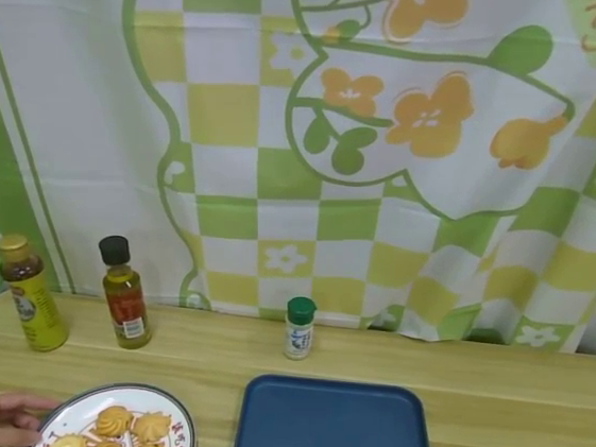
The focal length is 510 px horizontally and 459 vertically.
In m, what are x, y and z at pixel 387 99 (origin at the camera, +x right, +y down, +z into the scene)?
(0.087, -0.133, 0.512)

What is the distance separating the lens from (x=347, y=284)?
0.687m

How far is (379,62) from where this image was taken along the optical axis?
0.491m

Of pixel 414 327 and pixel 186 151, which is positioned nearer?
pixel 186 151

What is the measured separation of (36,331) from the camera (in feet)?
2.130

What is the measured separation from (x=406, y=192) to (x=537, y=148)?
0.466ft

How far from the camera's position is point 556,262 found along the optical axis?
0.645m

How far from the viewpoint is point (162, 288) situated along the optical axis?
0.756 m

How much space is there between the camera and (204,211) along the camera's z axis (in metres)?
0.616

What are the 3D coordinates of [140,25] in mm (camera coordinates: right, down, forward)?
(-148, -204, 491)

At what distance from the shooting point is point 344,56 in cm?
49.4

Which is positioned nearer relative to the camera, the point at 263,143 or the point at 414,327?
the point at 263,143

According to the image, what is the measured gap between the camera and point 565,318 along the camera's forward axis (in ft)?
2.261

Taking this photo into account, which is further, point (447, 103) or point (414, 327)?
point (414, 327)

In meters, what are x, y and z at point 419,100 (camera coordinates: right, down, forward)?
(0.120, -0.133, 0.519)

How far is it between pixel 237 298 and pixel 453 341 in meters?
0.322

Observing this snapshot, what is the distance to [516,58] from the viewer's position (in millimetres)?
484

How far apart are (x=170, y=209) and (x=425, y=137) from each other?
0.313 meters

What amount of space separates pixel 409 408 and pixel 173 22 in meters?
0.538

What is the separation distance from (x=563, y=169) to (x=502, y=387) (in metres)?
0.318

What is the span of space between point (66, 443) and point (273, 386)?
24.7 centimetres
